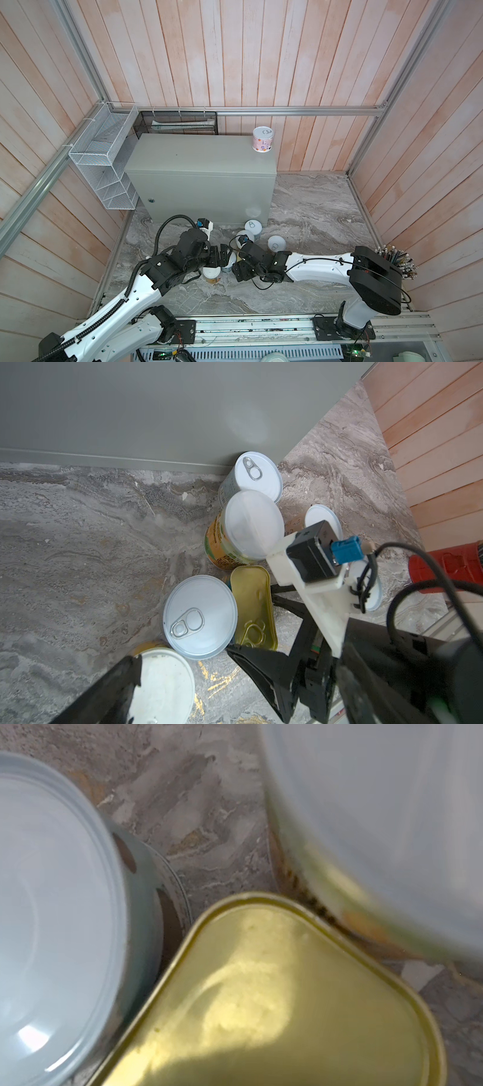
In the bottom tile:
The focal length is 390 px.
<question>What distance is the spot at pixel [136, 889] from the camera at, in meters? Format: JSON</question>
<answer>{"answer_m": 0.083}</answer>
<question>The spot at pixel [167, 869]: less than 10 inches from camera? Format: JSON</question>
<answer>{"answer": true}</answer>
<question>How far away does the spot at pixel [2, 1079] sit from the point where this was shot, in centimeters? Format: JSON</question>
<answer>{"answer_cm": 7.4}</answer>
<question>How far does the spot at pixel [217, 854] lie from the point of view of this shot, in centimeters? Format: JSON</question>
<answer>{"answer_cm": 13.8}</answer>
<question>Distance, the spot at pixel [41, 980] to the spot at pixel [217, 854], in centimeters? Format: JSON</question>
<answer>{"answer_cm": 7.7}</answer>
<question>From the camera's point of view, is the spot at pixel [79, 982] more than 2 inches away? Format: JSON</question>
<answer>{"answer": true}</answer>
